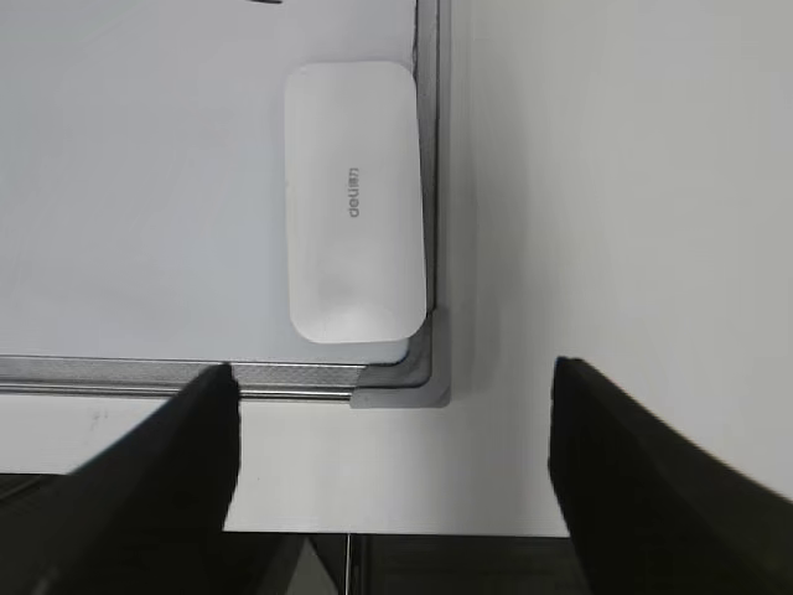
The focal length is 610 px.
To bring the tool in line with the eraser located at (353, 206), nudge it left.
In the gripper's forward direction, the gap from the tips to the eraser located at (353, 206) measures 18.4 cm.
